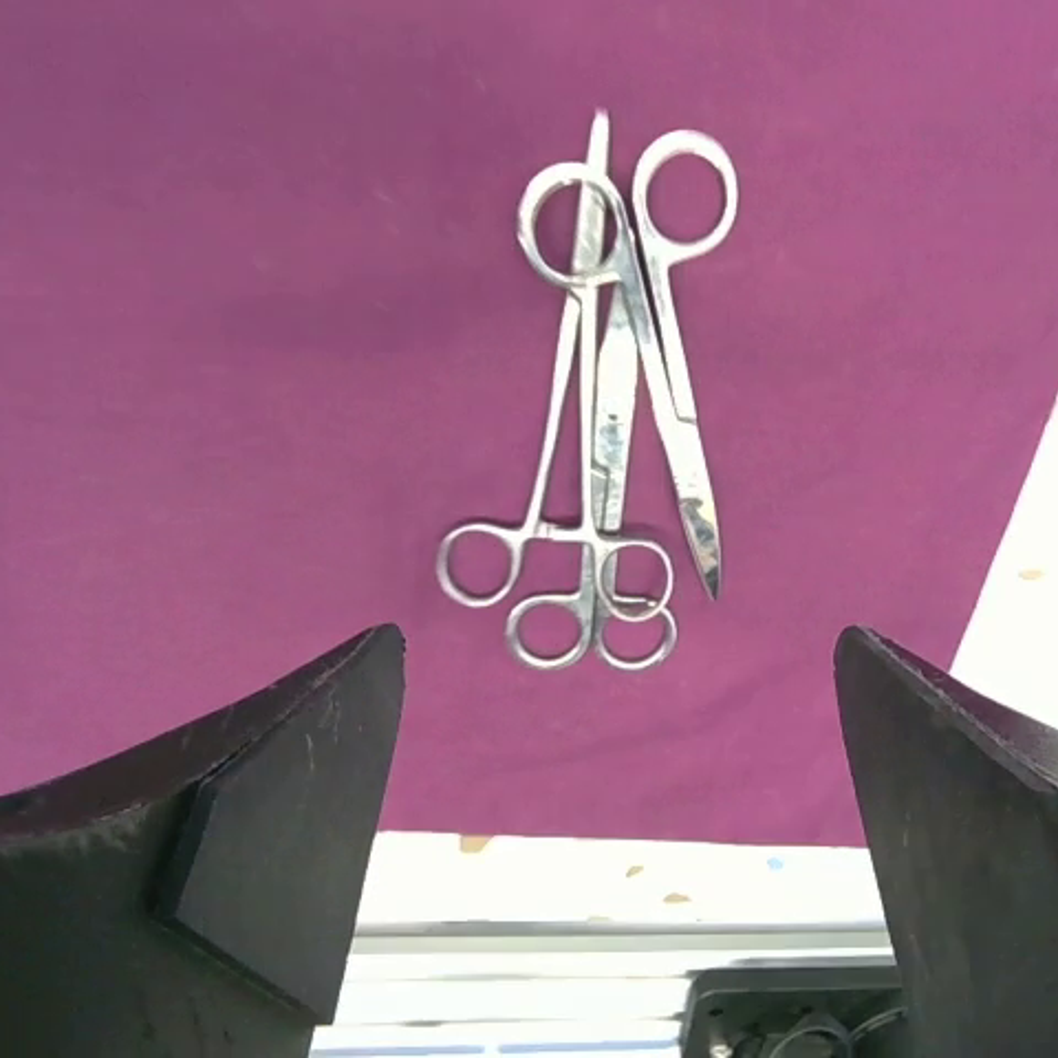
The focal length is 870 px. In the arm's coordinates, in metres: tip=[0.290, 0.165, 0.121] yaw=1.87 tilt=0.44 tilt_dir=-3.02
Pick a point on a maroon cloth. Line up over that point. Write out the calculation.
Maroon cloth: pixel (228, 318)
Where the gripper would land: (590, 443)
Error right in the picture ≈ -0.092 m
Error up in the picture ≈ 0.037 m
Picture right, in the arm's axes = (cos(yaw), sin(yaw)) = (cos(1.87), sin(1.87)) = (-0.295, 0.956)
Picture up, in the arm's axes = (-sin(yaw), cos(yaw)) = (-0.956, -0.295)
Move = error right × picture right + error up × picture up = -0.092 × (-0.295, 0.956) + 0.037 × (-0.956, -0.295) = (-0.008, -0.099) m
Target = tip + move = (0.290, 0.165) + (-0.008, -0.099) = (0.282, 0.066) m
Distance to move = √((-0.008)² + (-0.099)²) = 0.099 m
Lined up to begin with (within 0.02 m)? 0.099 ≥ 0.02, so no
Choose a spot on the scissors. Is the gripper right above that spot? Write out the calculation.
Scissors: pixel (596, 605)
Where the gripper would land: (590, 443)
Error right in the picture ≈ 0.002 m
Error up in the picture ≈ -0.055 m
Picture right, in the arm's axes = (cos(yaw), sin(yaw)) = (cos(1.87), sin(1.87)) = (-0.295, 0.956)
Picture up, in the arm's axes = (-sin(yaw), cos(yaw)) = (-0.956, -0.295)
Move = error right × picture right + error up × picture up = 0.002 × (-0.295, 0.956) + (-0.055) × (-0.956, -0.295) = (0.052, 0.018) m
Target = tip + move = (0.290, 0.165) + (0.052, 0.018) = (0.342, 0.183) m
Distance to move = √(0.052² + 0.018²) = 0.055 m
Lined up (within 0.02 m)? 0.055 ≥ 0.02, so no
